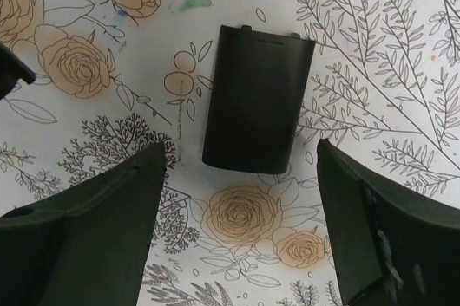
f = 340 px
Does the black cover at pixel [262, 68] measure wider than 9 centimeters across? (Y/N)
N

Compute the depth of the black cover at pixel [262, 68] in camera coordinates. Use cm.
Roughly 14.0 centimeters from the viewpoint.

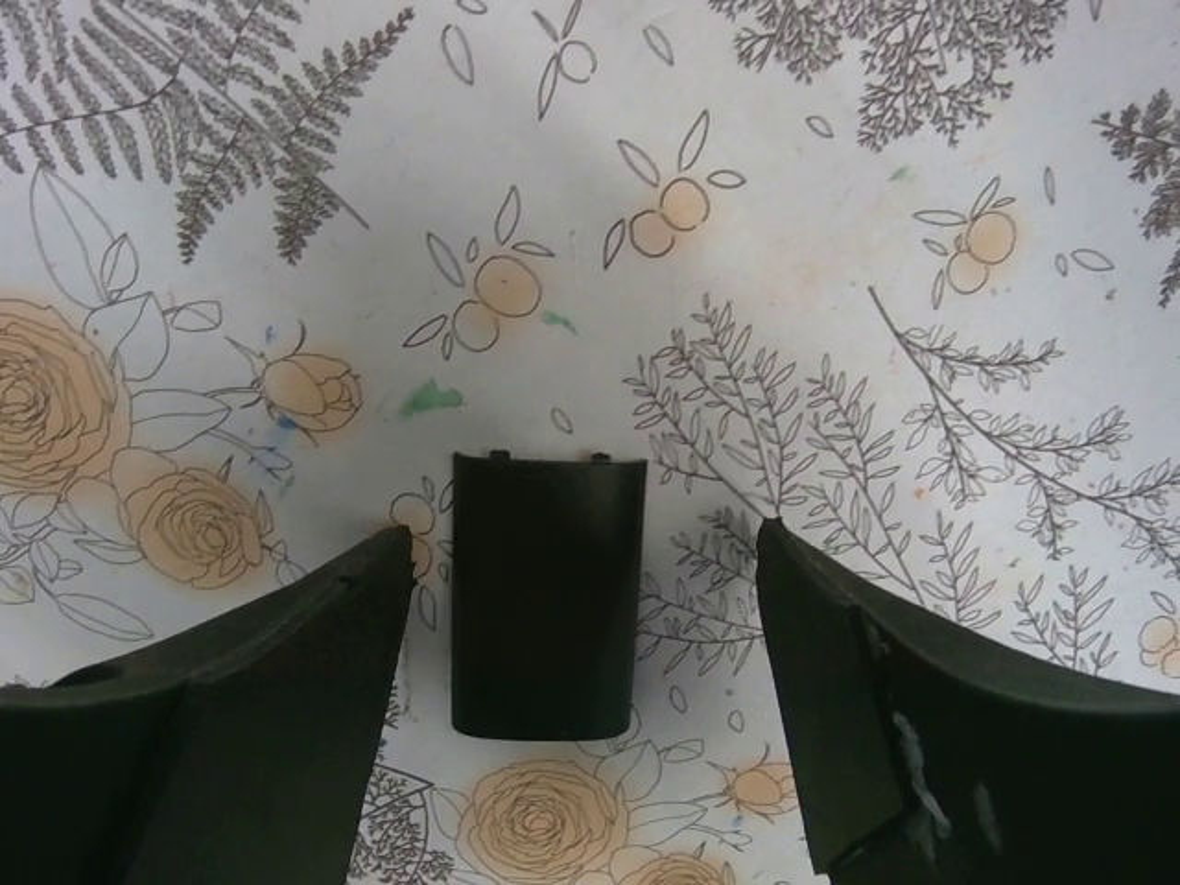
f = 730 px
Compute the depth of the black cover at pixel [546, 530] in camera coordinates. Use cm.
Roughly 14.8 centimeters from the viewpoint.

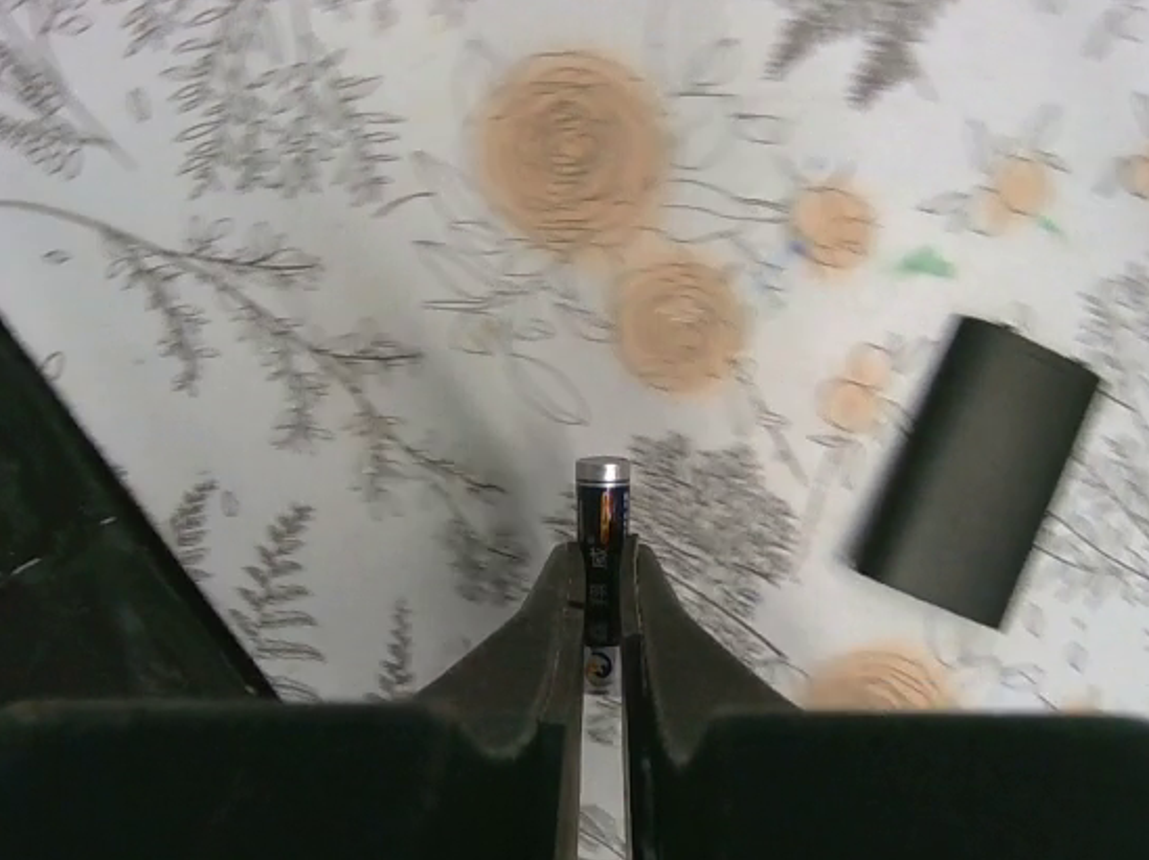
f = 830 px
Compute the depth of the small dark battery at pixel [601, 476] in camera coordinates. Use cm.
Roughly 13.9 centimeters from the viewpoint.

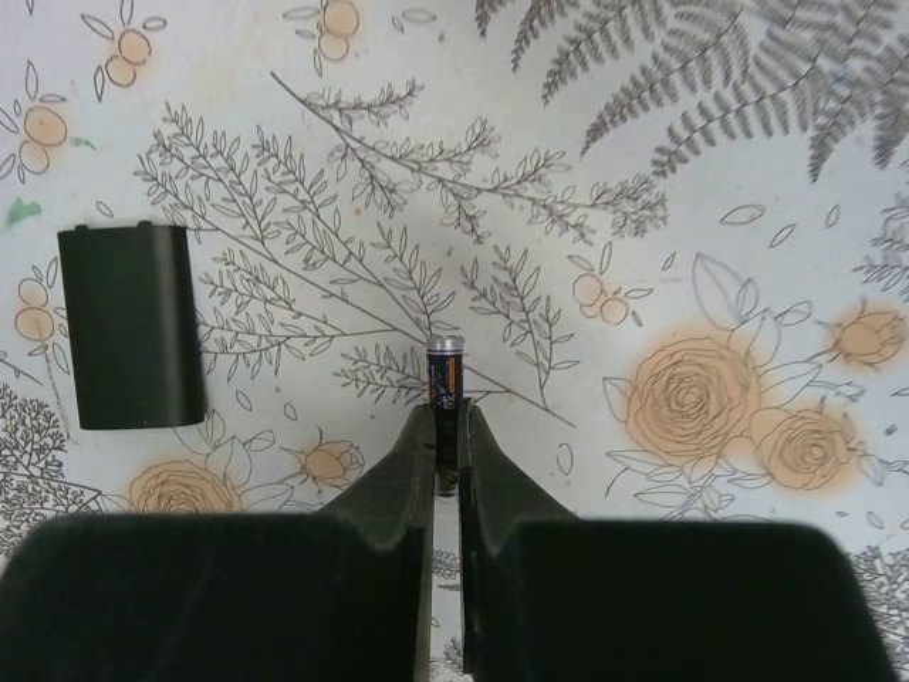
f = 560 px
Compute the depth of the small dark battery at pixel [443, 348] in camera coordinates. Use cm.
Roughly 14.4 centimeters from the viewpoint.

